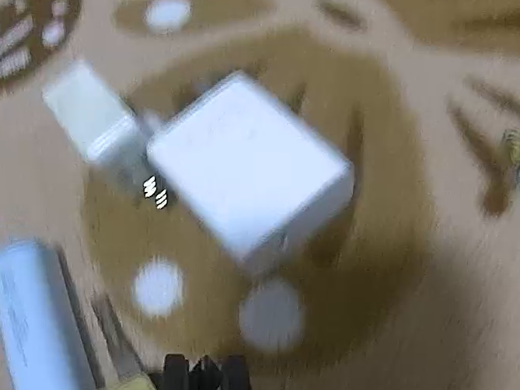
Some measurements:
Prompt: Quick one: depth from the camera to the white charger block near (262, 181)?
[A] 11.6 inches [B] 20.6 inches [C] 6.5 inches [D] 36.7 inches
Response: [C]

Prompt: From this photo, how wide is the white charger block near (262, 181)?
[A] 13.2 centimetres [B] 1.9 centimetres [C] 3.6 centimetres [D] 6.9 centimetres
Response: [D]

